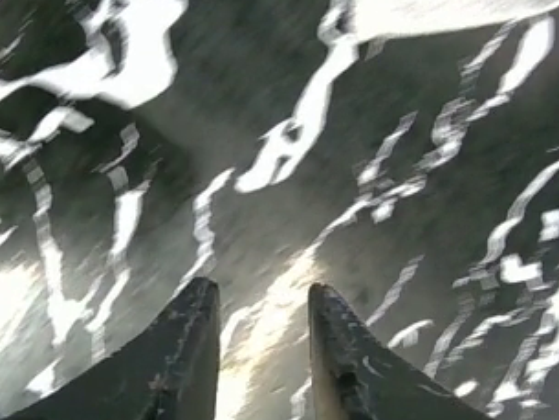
Operator: How far back is the surface at [2, 221] relative to the surface at [330, 323], as seen by the camera (mm)?
Robot: 61
Operator: In terms of distance from the camera, does the surface at [175, 138] exceed the surface at [554, 105]? True or false?
Robot: false
Operator: Given 460 mm, is the surface at [145, 26] nearer the camera than that? True or false?
Robot: true
Operator: The surface at [482, 92] is how far from the camera (mm)?
Robot: 232
Operator: Estimate the camera's range to the surface at [383, 19]. Report lengths in mm.
Robot: 209
